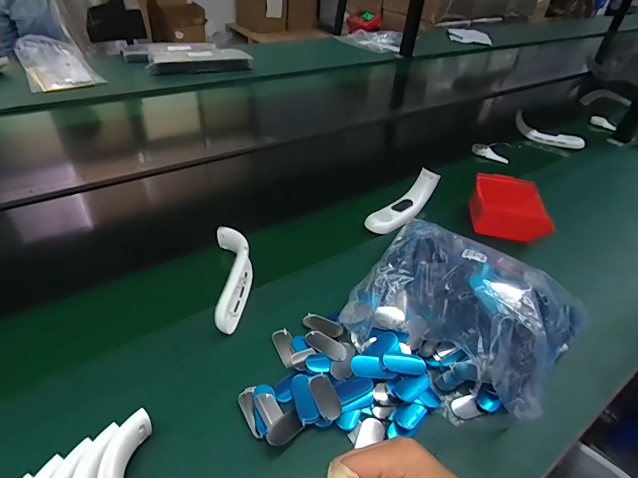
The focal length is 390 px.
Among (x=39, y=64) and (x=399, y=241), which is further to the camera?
(x=39, y=64)

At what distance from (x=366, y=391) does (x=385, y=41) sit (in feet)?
5.211

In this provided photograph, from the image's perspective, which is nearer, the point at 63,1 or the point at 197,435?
the point at 197,435

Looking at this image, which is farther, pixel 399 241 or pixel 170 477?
pixel 399 241

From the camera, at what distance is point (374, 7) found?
2.357 meters

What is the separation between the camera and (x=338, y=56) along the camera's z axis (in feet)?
6.081

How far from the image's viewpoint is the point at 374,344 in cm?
50.1

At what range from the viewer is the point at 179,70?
3.996 feet

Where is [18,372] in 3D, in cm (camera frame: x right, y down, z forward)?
(-44.4, 19.7, 57.7)

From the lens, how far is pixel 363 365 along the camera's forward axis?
0.464 m

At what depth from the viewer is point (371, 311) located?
498 mm

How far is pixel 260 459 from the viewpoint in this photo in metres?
0.416

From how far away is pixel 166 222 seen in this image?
131.6 cm

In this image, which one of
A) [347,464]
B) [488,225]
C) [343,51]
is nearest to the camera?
[347,464]

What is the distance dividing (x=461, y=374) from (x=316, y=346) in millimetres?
182

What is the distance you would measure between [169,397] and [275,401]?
12.0 cm

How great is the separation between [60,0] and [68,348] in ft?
7.128

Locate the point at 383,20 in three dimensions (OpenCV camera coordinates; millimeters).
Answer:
(401, -1351, 2415)

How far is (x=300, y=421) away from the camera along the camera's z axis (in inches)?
16.69

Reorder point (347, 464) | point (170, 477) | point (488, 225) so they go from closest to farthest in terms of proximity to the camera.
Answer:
point (347, 464), point (170, 477), point (488, 225)

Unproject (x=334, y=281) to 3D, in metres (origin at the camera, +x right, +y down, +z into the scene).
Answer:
(0.029, 0.079, 0.726)

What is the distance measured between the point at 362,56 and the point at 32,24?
166.8 centimetres

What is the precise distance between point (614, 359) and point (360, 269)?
0.383 metres
